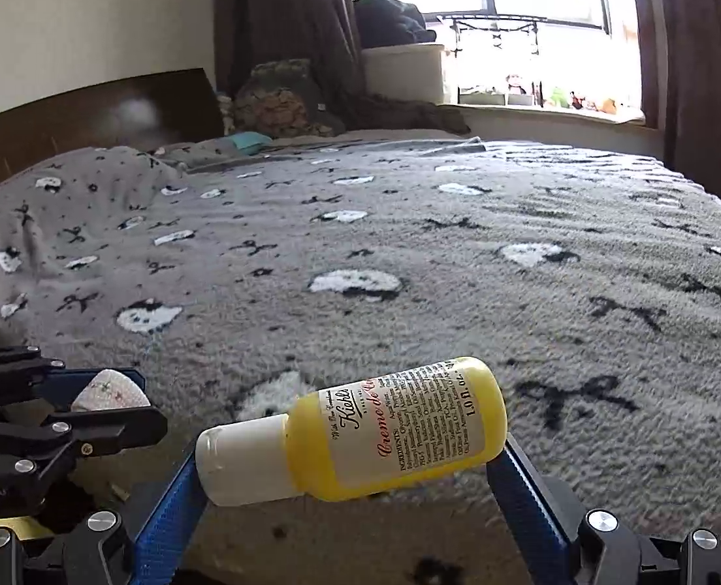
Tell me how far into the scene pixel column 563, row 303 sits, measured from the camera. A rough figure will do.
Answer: Around 33 centimeters.
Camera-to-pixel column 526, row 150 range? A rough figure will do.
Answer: Around 114 centimeters.
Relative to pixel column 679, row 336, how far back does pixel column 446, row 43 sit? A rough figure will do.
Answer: Around 149 centimeters.
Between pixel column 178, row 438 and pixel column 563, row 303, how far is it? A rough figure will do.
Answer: Around 34 centimeters.
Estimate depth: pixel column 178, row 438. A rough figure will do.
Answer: Around 26 centimeters.
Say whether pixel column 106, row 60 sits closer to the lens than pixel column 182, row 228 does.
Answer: No.
